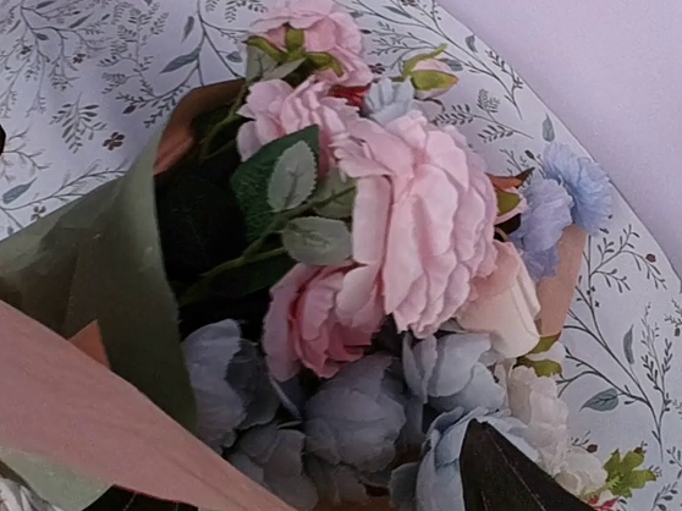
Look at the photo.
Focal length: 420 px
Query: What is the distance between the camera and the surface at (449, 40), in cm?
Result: Around 32.9cm.
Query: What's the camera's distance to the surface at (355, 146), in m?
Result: Around 0.130m.
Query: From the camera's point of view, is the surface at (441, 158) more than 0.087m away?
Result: Yes.
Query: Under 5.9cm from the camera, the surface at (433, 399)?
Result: No.
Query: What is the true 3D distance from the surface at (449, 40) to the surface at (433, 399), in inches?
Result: Around 12.3in.
